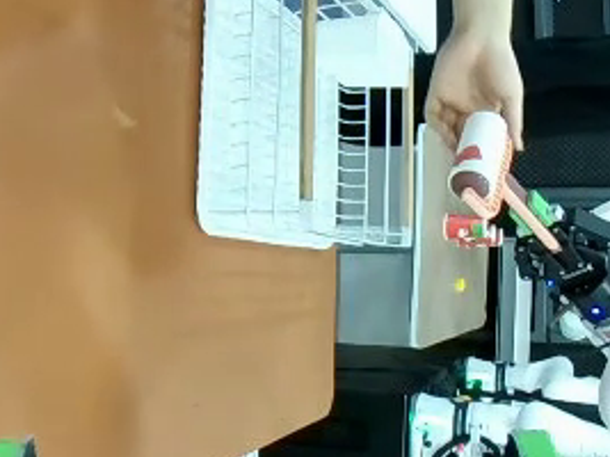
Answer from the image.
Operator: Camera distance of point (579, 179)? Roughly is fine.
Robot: 157in
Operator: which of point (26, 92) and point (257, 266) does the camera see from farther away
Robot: point (257, 266)
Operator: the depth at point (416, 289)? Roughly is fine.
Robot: 88in
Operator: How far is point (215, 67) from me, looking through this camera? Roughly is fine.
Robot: 35in
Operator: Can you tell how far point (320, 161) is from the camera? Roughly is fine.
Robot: 47in
